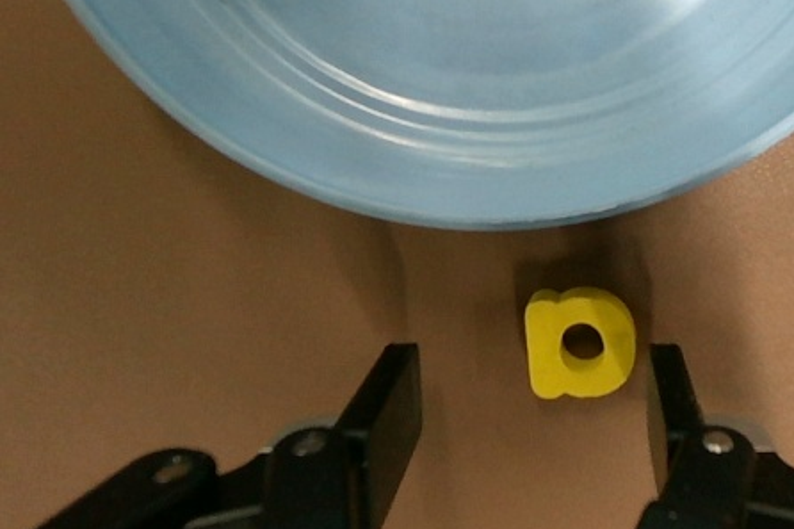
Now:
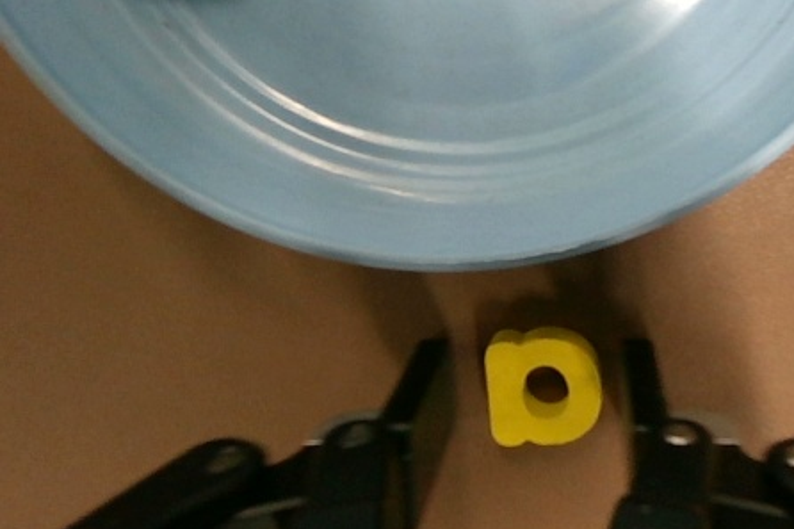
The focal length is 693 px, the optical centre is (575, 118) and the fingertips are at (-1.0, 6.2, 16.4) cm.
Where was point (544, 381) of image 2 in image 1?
[580, 338]
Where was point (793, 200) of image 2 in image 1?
out of view
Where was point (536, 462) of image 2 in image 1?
[572, 414]
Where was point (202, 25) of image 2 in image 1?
[255, 0]
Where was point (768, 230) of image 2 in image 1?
out of view
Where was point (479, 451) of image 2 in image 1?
[517, 404]
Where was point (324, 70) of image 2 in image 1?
[370, 42]
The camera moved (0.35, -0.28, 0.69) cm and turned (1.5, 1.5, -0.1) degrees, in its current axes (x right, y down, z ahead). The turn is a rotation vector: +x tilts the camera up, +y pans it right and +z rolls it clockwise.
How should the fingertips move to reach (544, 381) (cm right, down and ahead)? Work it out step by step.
Match in image 1: (580, 338)
Lens distortion: small
Without the rotation = (580, 338) rotated by (-1.5, -1.5, 0.1) degrees = (561, 358)
Parallax in y = 358 - 381 = -23 px
Pixels from centre = 358 - 118 = 240 px
Depth = (focal length * move down - pixels from centre * move ahead) / parallax = (693 * (-0.28) - 240 * 0.69) / (-23) = (-194.04 - 165.6) / (-23) = -359.64 / (-23) = 15.6 cm
Right of the camera = (x - centre x) * depth / focal length = (544 - 575) * 15.6 / 693 = -0.7 cm
Down from the camera = (y - centre y) * depth / focal length = (381 - 118) * 15.6 / 693 = 5.9 cm
From the fingertips = (right, down, depth) - fingertips = (-0.7, 5.9, 15.6) - (-1.0, 6.2, 16.4) = (0.3, -0.3, -0.8) cm
Would closing now pinch that exact spot? yes
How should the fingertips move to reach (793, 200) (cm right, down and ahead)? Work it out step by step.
Match in image 1: out of view, so can't triangulate
Estimated depth: about 15.2 cm
Right of the camera = (x - centre x) * depth / focal length = (793 - 575) * 15.2 / 693 = 4.8 cm
Down from the camera = (y - centre y) * depth / focal length = (200 - 118) * 15.2 / 693 = 1.8 cm
From the fingertips = (right, down, depth) - fingertips = (4.8, 1.8, 15.2) - (-1.0, 6.2, 16.4) = (5.8, -4.4, -1.2) cm
Would closing now pinch that exact spot? no
